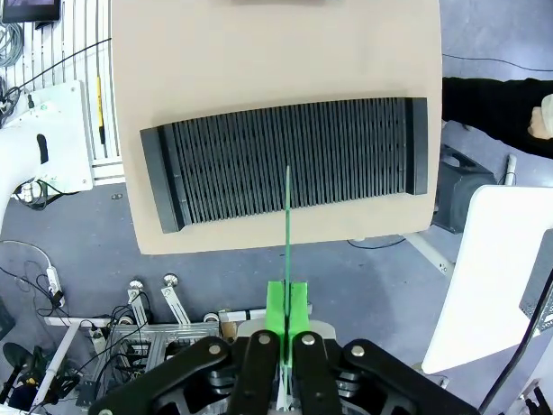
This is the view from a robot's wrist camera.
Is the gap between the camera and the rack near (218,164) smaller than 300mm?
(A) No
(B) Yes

(A) No

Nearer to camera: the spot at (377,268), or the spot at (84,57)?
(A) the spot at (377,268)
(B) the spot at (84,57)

(B) the spot at (84,57)

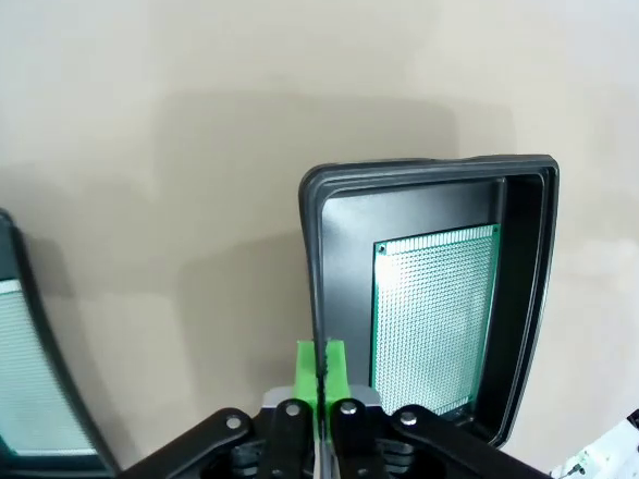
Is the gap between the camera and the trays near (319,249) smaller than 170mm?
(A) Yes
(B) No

(A) Yes

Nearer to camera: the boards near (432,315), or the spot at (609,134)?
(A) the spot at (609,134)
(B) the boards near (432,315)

(B) the boards near (432,315)

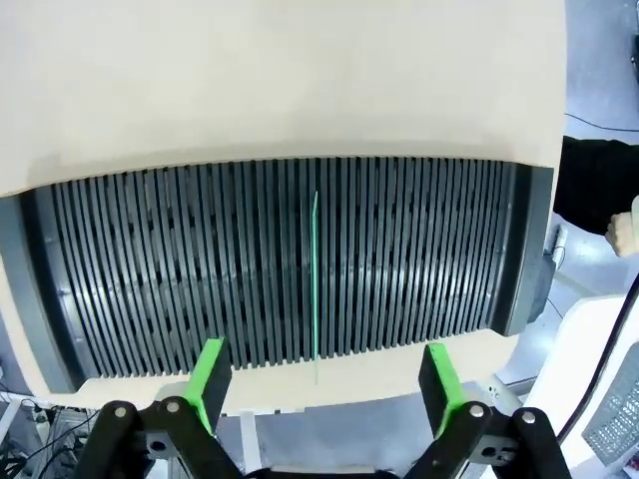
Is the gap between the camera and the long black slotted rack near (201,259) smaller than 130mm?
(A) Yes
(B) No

(B) No

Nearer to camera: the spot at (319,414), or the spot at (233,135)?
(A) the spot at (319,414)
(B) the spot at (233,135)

(B) the spot at (233,135)

